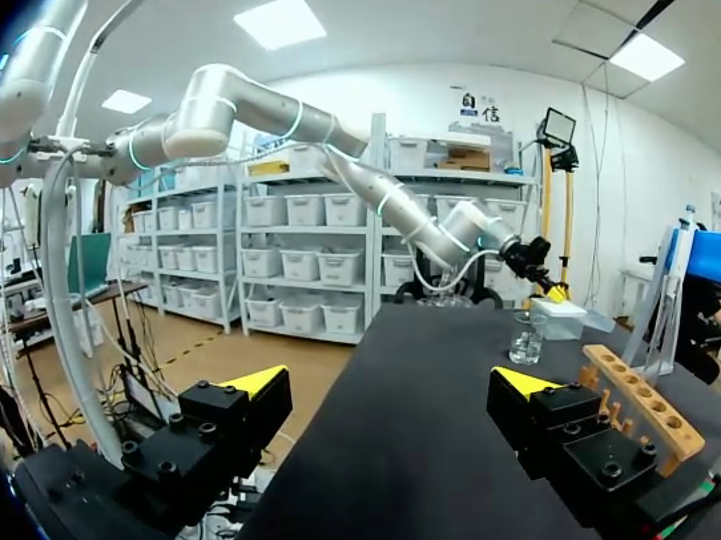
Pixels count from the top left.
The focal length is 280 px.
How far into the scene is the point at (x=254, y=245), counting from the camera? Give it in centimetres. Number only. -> 271.9
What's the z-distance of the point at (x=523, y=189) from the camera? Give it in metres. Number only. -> 1.947
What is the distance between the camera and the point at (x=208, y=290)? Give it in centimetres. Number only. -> 249.6
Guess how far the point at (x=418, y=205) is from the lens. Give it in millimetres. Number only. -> 686
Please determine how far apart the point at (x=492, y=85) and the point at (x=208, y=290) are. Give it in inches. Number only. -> 131.8
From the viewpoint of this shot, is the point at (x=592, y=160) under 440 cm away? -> yep
